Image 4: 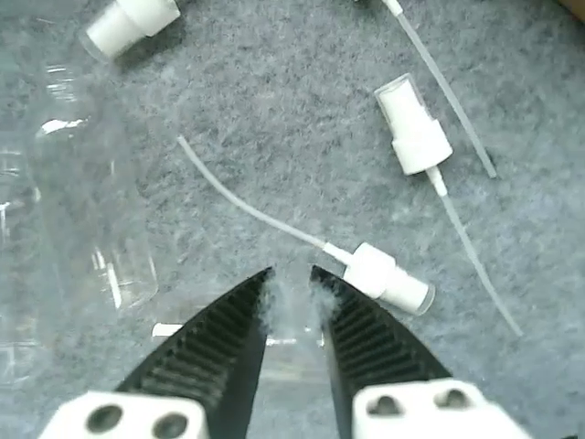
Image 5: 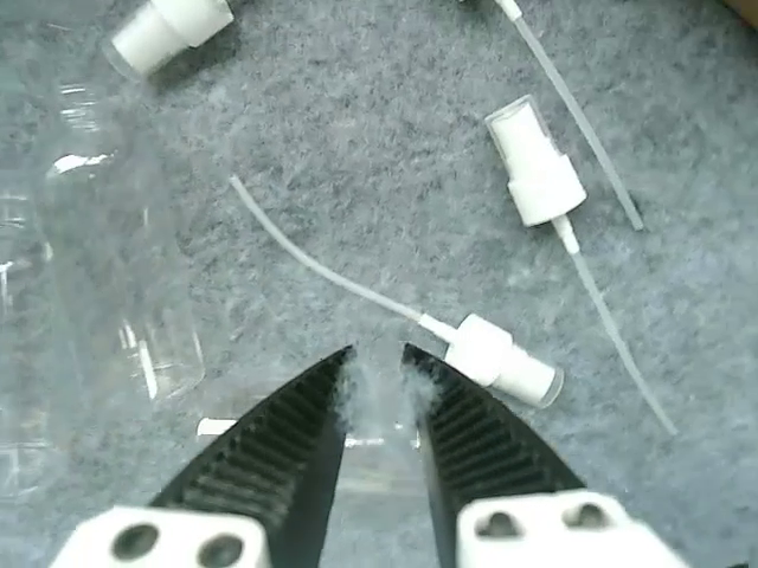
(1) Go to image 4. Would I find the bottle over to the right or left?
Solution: left
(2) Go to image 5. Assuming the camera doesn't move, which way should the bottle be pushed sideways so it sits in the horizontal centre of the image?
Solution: right
